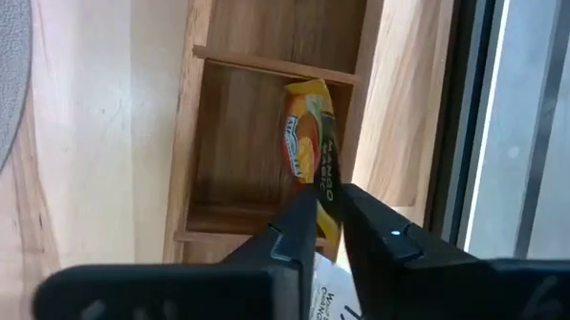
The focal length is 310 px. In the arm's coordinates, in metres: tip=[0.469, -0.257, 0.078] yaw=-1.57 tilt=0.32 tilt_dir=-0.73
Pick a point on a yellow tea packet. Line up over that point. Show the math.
Yellow tea packet: pixel (308, 134)
Spot straight below the gripper: (331, 198)
Gap right in the image ~ -0.004 m
Gap up in the image ~ 0.021 m
Image right, in the arm's axes = (cos(yaw), sin(yaw)) = (cos(-1.57), sin(-1.57)) = (0.001, -1.000)
Image up, in the arm's axes = (-sin(yaw), cos(yaw)) = (1.000, 0.001)
Move = gap right * image right + gap up * image up = -0.004 * (0.001, -1.000) + 0.021 * (1.000, 0.001) = (0.021, 0.004) m
Target = tip + move = (0.469, -0.257) + (0.021, 0.004) = (0.490, -0.253) m
Distance to move = sqrt(0.021**2 + 0.004**2) = 0.021 m
Lined up before moving (within 0.02 m)? 0.021 >= 0.02, so no
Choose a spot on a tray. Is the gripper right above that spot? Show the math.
Tray: pixel (225, 120)
Spot straight below the gripper: (331, 198)
Gap right in the image ~ -0.039 m
Gap up in the image ~ 0.025 m
Image right, in the arm's axes = (cos(yaw), sin(yaw)) = (cos(-1.57), sin(-1.57)) = (0.001, -1.000)
Image up, in the arm's axes = (-sin(yaw), cos(yaw)) = (1.000, 0.001)
Move = gap right * image right + gap up * image up = -0.039 * (0.001, -1.000) + 0.025 * (1.000, 0.001) = (0.025, 0.039) m
Target = tip + move = (0.469, -0.257) + (0.025, 0.039) = (0.494, -0.218) m
Distance to move = sqrt(0.025**2 + 0.039**2) = 0.046 m
Lined up (within 0.02 m)? 0.046 >= 0.02, so no
